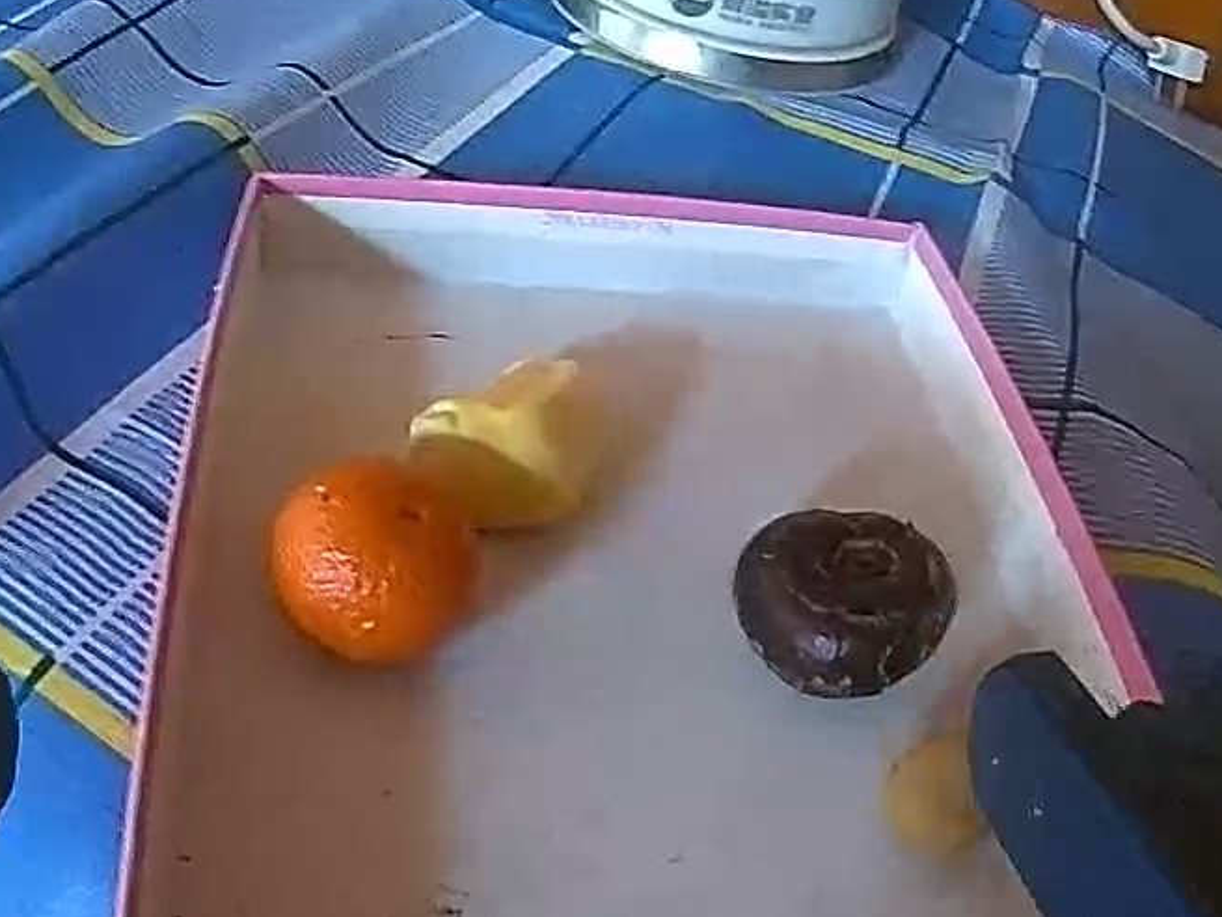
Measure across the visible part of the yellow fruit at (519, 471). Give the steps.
True size ≈ 3.2 cm
Endpoints: (481, 387), (544, 527)
Size in pixels = sqrt((544 - 481)^2 + (527 - 387)^2) = 154 px
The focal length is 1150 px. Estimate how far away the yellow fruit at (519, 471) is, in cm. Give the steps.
Depth = focal length * true size / size in pixels = 1150 * 3.2 / 154 = 23.9 cm
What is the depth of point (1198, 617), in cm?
22.7
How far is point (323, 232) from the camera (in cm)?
29.7
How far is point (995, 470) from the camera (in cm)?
25.6
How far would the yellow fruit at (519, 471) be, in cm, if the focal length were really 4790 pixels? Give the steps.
Depth = focal length * true size / size in pixels = 4790 * 3.2 / 154 = 99.5 cm
